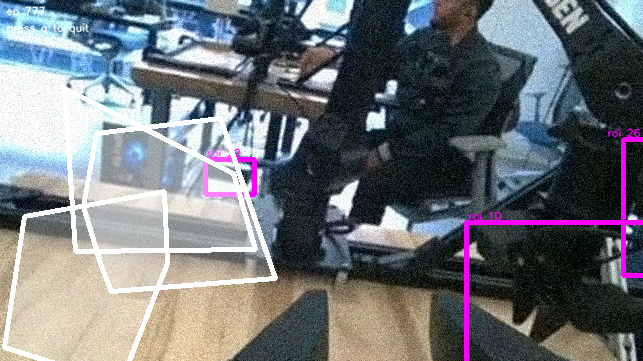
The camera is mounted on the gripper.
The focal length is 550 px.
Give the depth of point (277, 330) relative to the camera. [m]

It's about 0.08m away.

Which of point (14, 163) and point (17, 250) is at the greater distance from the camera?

It would be point (14, 163).

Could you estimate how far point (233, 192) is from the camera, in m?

I'd say 2.55m.

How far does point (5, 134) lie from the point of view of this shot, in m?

It's about 3.43m away.

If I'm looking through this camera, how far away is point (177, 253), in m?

Point (177, 253) sits about 0.64m away.

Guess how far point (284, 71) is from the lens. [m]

About 2.11m.

